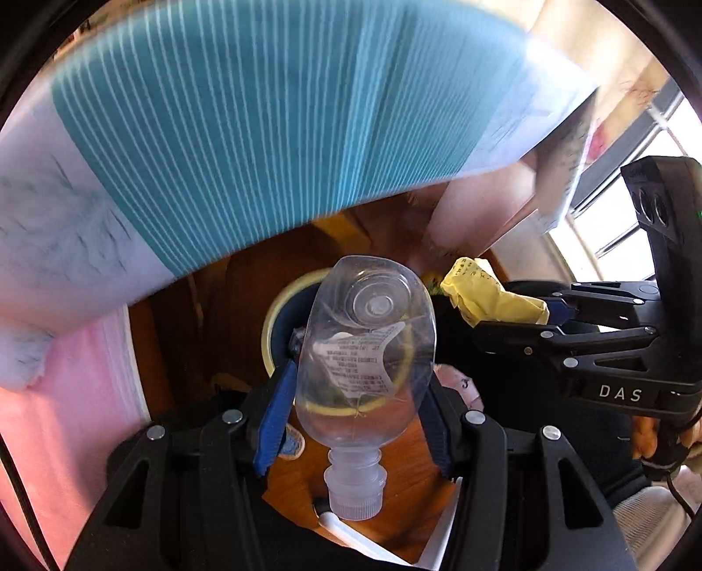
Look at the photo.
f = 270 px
the spot at (x=431, y=262) depth estimate: 77.2 centimeters
farther one between the spot at (x=500, y=124) and the spot at (x=195, y=166): The spot at (x=500, y=124)
straight-line distance the spot at (x=431, y=262) to the spot at (x=266, y=455): 76.7 centimeters
the spot at (x=416, y=384) depth estimate: 9.5 centimeters
more distant of the spot at (x=180, y=237) / the spot at (x=266, y=455): The spot at (x=180, y=237)
the spot at (x=153, y=161) depth estimate: 7.8 centimeters
